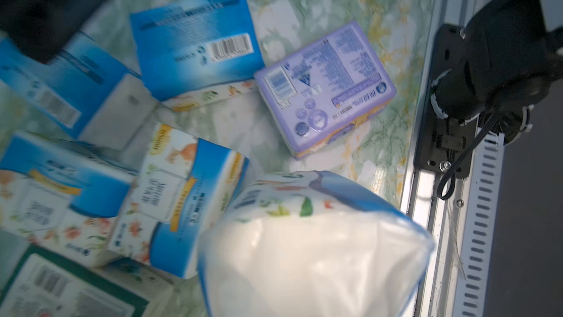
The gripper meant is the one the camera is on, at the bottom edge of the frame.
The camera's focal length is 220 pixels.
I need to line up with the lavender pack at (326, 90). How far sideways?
28 millimeters to the right
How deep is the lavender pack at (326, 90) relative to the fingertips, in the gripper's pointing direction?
About 188 millimeters
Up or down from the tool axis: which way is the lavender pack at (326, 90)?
Up
